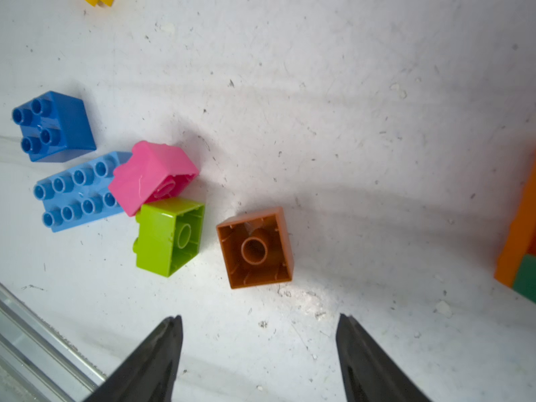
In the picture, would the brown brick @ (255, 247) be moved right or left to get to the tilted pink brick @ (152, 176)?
Left.
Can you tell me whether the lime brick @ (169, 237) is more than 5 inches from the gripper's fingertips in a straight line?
No.
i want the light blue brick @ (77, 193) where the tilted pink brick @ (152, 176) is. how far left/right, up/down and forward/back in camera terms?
2.2 inches right, 0.3 inches up, 1.0 inches back.
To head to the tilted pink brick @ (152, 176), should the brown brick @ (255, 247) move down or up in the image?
Up.
